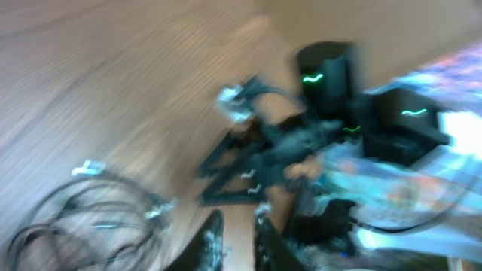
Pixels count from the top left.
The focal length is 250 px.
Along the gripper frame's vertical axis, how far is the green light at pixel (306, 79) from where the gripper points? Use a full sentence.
In the tool frame, the green light at pixel (306, 79)'s up/down displacement from the approach line is 1.2 cm up.
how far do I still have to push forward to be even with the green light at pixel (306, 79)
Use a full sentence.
The approach-axis offset between the TCP and the green light at pixel (306, 79) is 19.0 cm.
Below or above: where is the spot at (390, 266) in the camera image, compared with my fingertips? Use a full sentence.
In the camera image, the spot at (390, 266) is below the fingertips.
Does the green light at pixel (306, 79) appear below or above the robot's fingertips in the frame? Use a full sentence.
The green light at pixel (306, 79) appears above the robot's fingertips in the frame.
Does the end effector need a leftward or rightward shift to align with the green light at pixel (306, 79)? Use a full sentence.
Measured against the claw, the green light at pixel (306, 79) lies right.
